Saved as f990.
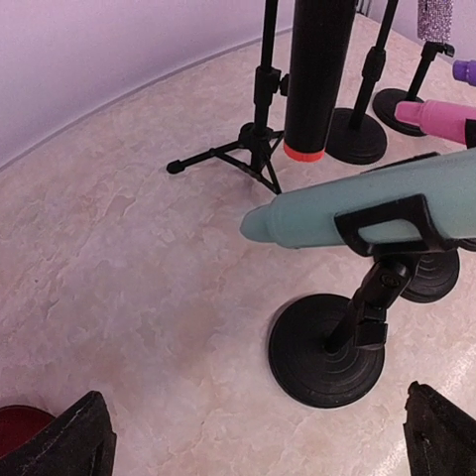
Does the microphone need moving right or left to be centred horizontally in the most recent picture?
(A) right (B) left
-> B
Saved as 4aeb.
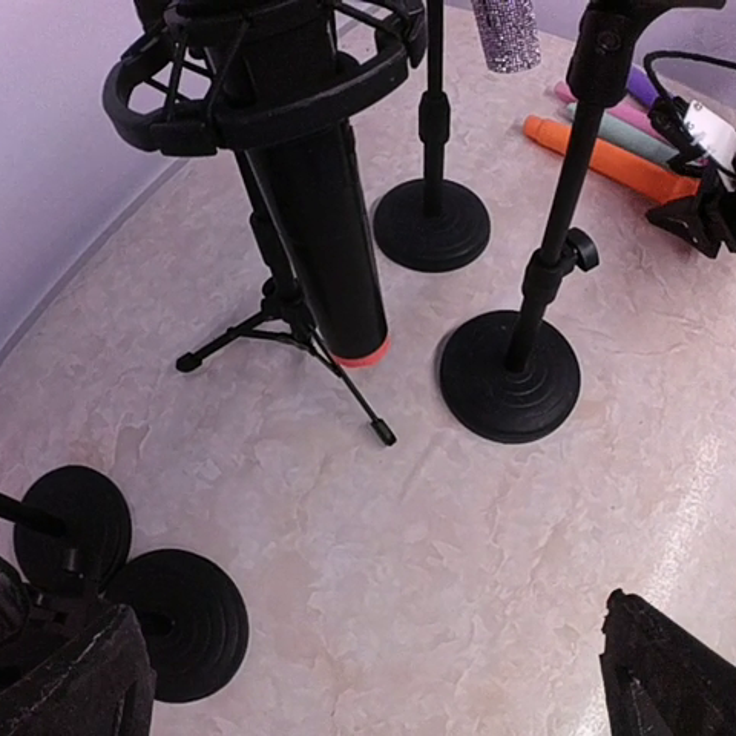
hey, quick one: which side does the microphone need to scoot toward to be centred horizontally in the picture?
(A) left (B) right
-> A
